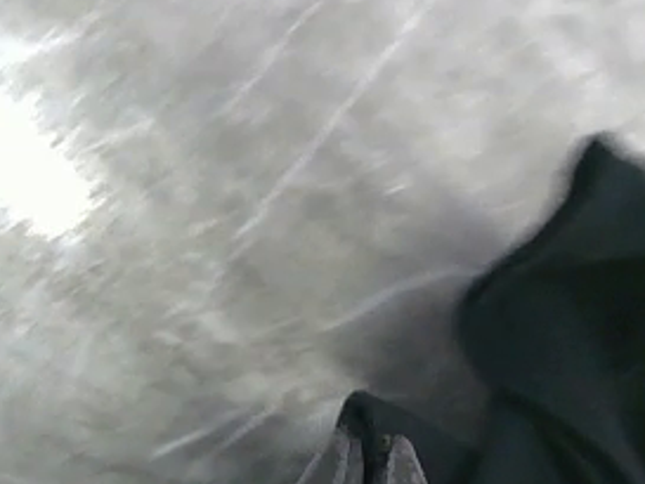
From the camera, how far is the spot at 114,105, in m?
0.230m
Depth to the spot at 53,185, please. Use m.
0.225m
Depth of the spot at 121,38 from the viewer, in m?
0.231m
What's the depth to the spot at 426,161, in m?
0.261m
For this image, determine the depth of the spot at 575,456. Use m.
0.212m
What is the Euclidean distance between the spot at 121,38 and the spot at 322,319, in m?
0.085m
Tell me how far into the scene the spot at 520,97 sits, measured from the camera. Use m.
0.273m
